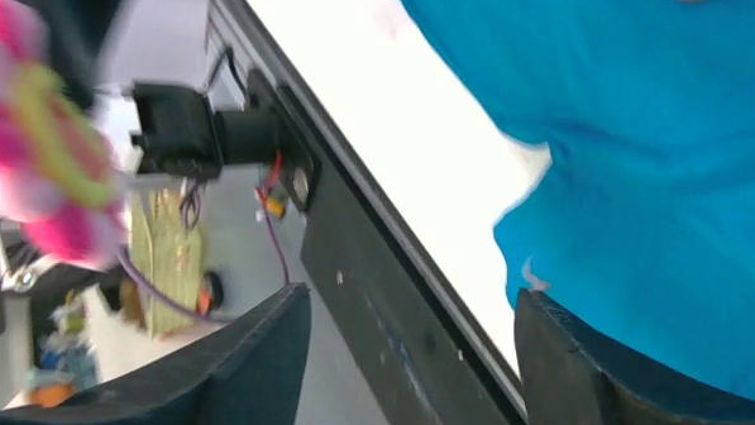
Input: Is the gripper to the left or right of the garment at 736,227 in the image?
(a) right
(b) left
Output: b
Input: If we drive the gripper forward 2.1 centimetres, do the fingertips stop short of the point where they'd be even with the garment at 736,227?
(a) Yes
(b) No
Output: a
